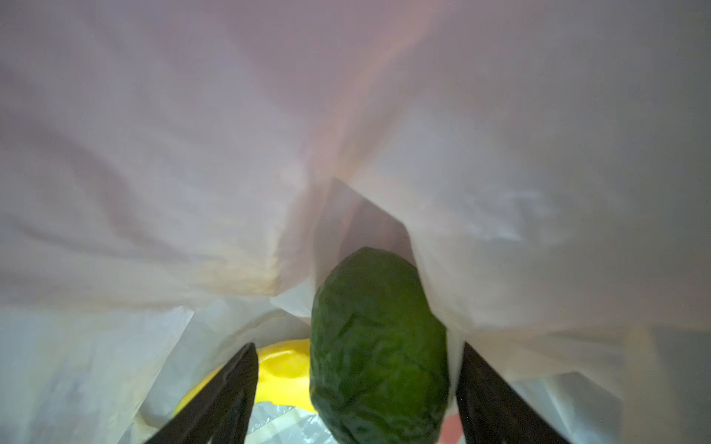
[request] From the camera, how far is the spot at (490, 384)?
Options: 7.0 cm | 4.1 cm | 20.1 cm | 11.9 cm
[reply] 7.0 cm
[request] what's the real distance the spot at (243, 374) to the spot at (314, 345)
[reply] 2.5 cm
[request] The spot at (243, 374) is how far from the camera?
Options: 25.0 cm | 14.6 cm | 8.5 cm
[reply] 8.5 cm
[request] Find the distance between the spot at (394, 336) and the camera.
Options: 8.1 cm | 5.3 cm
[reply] 8.1 cm
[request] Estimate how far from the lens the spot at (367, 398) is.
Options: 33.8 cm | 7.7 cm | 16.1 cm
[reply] 7.7 cm
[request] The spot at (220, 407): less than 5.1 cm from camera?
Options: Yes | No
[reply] No
